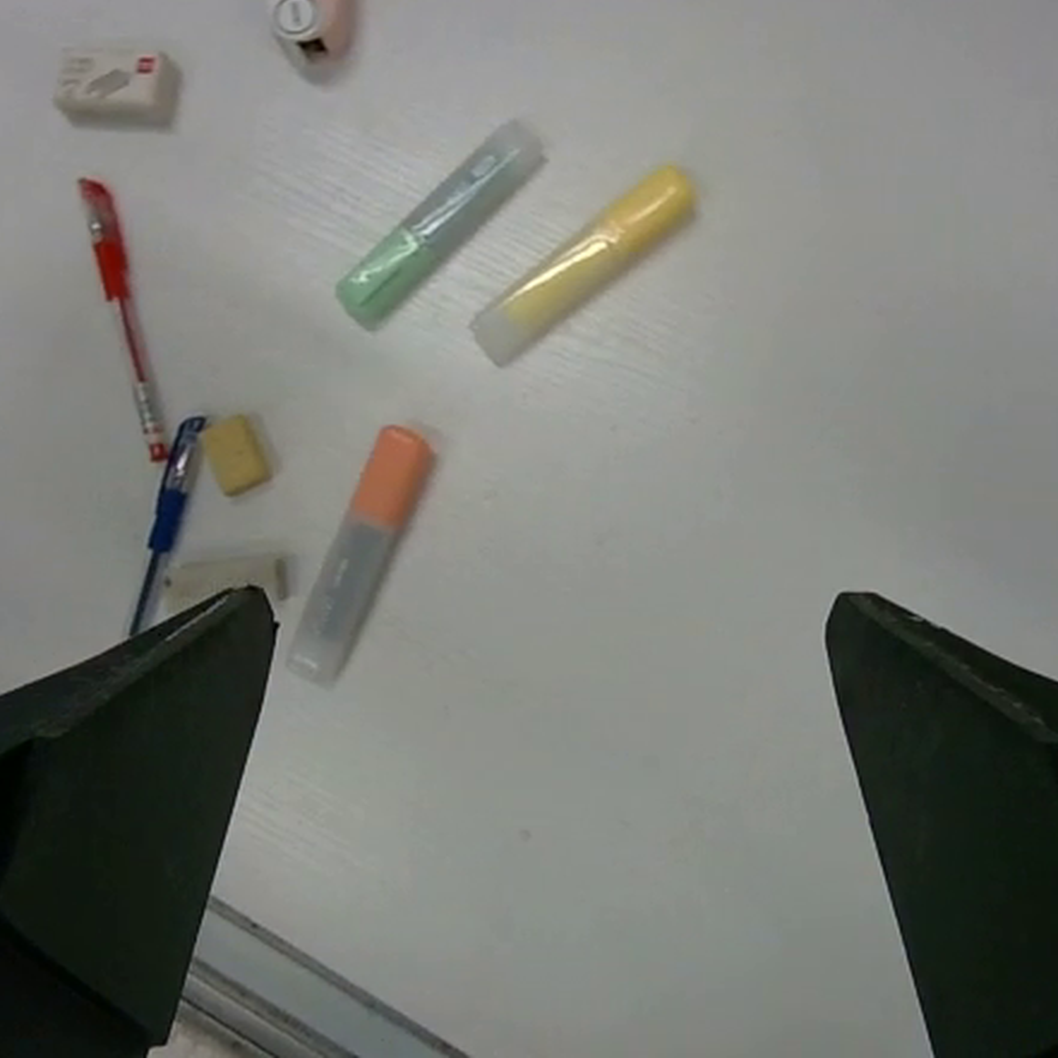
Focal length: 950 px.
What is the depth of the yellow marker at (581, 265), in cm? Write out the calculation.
True size: about 11.7 cm
Edges: (483, 346), (687, 179)
Size in the image = sqrt((687 - 483)^2 + (346 - 179)^2) = 264 px
Depth = focal length * true size / size in the image = 950 * 11.7 / 264 = 42.1 cm
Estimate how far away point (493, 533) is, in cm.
42.5
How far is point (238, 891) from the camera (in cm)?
41.6
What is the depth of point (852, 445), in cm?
41.3
